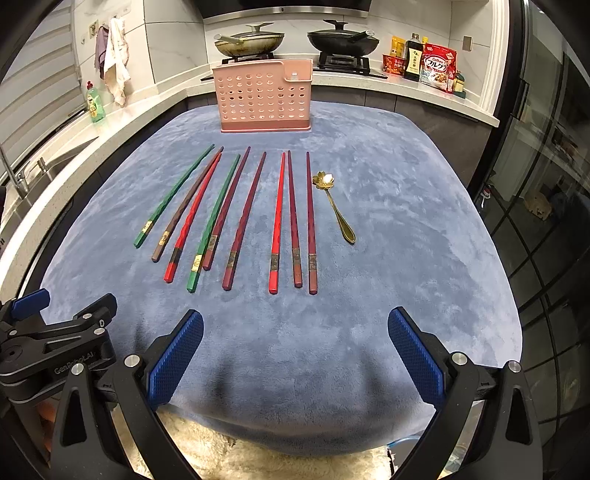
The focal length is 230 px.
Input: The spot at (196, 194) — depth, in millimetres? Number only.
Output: 285
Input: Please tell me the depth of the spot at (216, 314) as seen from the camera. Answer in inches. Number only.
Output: 7.2
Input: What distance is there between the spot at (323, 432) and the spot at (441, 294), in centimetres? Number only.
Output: 16.8
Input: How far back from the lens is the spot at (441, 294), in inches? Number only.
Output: 7.6
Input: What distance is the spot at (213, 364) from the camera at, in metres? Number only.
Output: 0.157
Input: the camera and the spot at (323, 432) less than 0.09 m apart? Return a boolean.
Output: false
